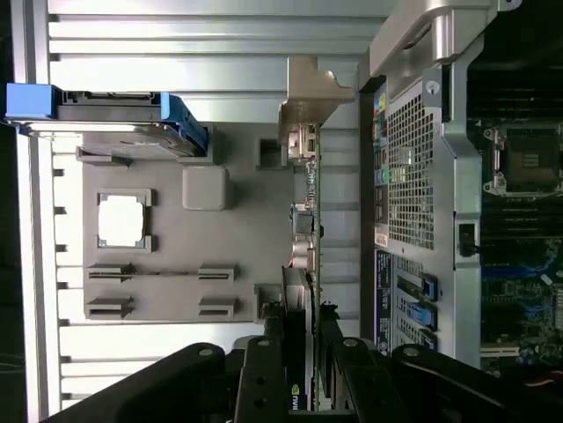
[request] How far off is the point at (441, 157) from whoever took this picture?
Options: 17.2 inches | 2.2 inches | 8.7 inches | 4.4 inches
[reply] 8.7 inches
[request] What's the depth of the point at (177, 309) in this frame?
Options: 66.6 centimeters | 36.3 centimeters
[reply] 36.3 centimeters
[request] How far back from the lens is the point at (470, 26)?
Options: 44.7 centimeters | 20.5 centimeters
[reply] 20.5 centimeters
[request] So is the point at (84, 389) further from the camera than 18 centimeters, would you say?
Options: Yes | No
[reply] Yes
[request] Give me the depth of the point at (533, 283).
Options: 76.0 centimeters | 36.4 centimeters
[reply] 36.4 centimeters
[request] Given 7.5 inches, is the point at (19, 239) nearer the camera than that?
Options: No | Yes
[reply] No
